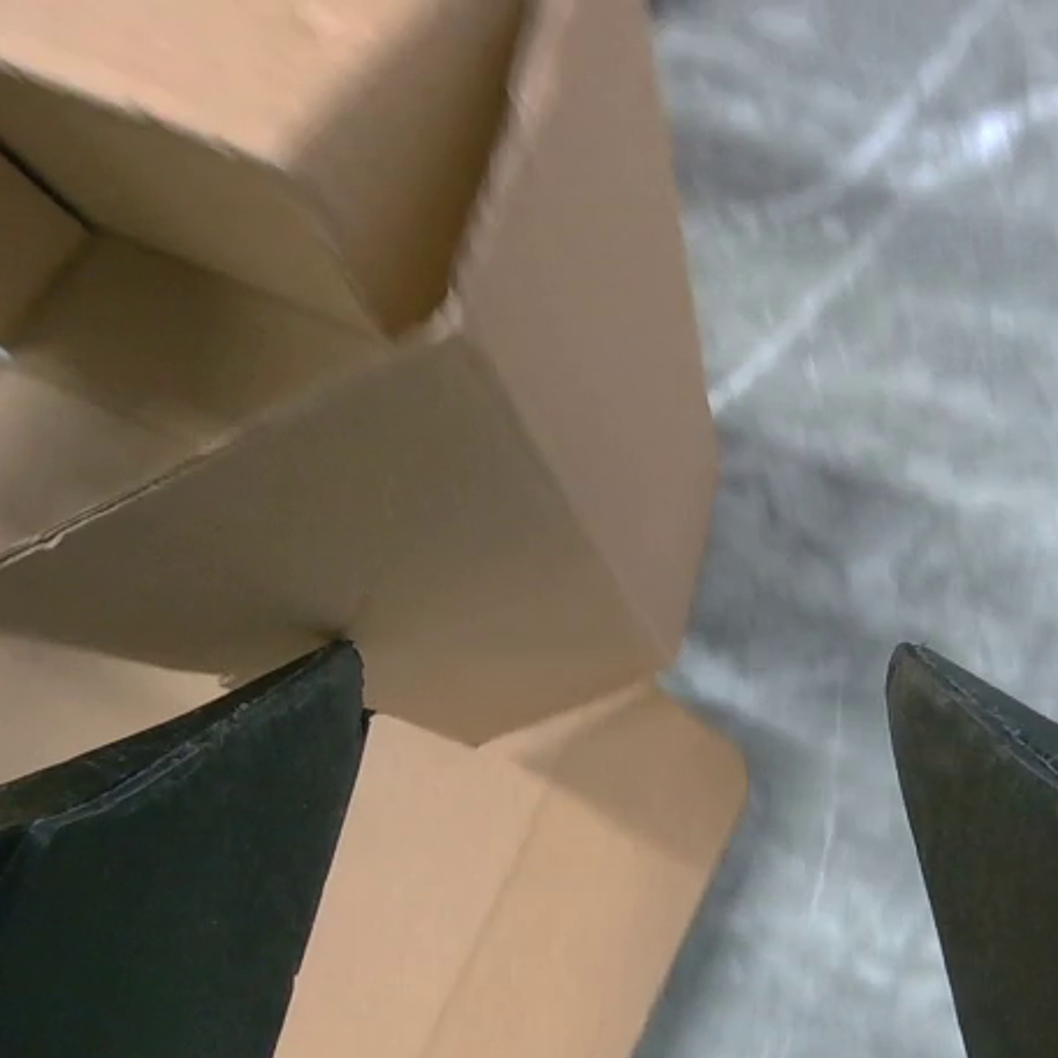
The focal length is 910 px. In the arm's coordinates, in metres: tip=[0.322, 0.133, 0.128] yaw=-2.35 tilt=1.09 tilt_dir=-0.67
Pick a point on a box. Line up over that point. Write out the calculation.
Box: at (393, 372)
Spot straight below the gripper: (723, 697)
Offset right in the picture ≈ -0.008 m
Offset up in the picture ≈ 0.024 m
Picture right, in the arm's axes = (cos(yaw), sin(yaw)) = (cos(-2.35), sin(-2.35)) = (-0.703, -0.711)
Picture up, in the arm's axes = (-sin(yaw), cos(yaw)) = (0.711, -0.703)
Move = offset right × picture right + offset up × picture up = -0.008 × (-0.703, -0.711) + 0.024 × (0.711, -0.703) = (0.023, -0.011) m
Goal = tip + move = (0.322, 0.133) + (0.023, -0.011) = (0.345, 0.122) m
Length of the move = √(0.023² + (-0.011)²) = 0.025 m
Lined up before the move (within 0.02 m)? 0.025 ≥ 0.02, so no
